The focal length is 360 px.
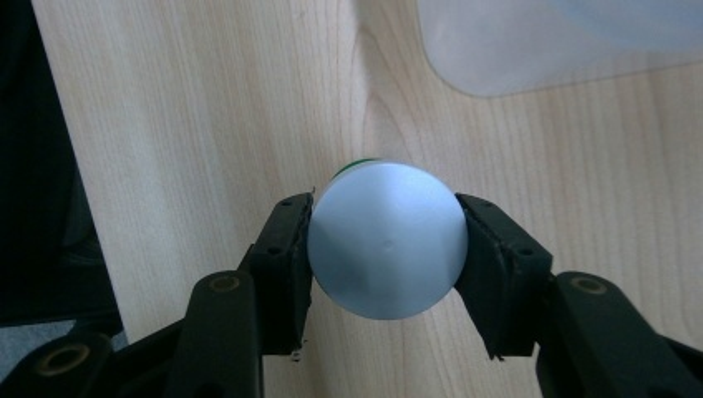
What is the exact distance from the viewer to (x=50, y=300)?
27.4 cm

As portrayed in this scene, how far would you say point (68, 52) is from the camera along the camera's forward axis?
0.496ft

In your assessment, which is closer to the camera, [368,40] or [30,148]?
[368,40]

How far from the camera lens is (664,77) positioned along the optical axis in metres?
0.157

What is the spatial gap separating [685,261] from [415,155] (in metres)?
0.137

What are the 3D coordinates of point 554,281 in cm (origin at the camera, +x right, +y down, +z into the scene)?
(3.9, 1.6, 6.9)

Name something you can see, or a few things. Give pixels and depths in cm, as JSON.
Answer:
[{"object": "round pale-capped container", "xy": [385, 241], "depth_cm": 8.7}]

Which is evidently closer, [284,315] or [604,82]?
[284,315]

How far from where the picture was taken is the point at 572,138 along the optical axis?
0.523 feet

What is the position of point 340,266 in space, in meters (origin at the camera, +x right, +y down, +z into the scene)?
(-0.002, 0.016, 0.088)

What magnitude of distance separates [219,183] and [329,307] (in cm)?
7.5

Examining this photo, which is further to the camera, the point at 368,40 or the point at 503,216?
the point at 368,40

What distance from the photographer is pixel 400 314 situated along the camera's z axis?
3.51 inches

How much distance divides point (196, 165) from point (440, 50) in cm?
11.3

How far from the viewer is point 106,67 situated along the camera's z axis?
0.152m

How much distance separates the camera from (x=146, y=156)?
0.514 ft

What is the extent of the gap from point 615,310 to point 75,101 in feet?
0.647

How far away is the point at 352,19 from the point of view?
0.152m
